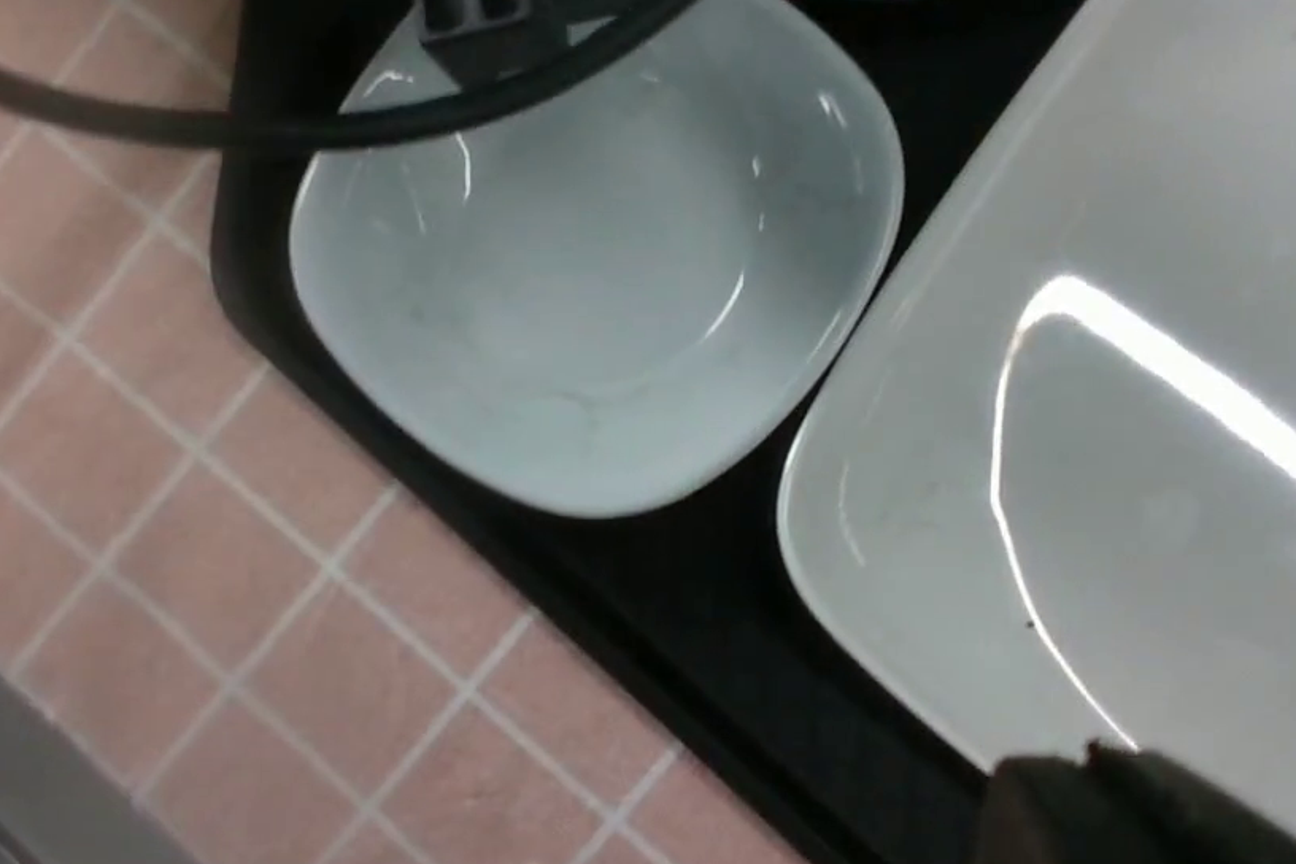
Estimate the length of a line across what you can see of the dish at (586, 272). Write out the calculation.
Actual size: about 13.4 cm
Opposite edges: (360, 388), (898, 151)
Apparent size = sqrt((898 - 360)^2 + (388 - 151)^2) = 588 px
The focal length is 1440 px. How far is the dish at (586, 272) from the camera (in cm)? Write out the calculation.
Depth = focal length * actual size / apparent size = 1440 * 13.4 / 588 = 32.8 cm
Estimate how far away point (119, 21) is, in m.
0.390
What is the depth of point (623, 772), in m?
0.351
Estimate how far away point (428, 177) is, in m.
0.358
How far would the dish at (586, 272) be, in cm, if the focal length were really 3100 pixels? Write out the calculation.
Depth = focal length * actual size / apparent size = 3100 * 13.4 / 588 = 70.6 cm
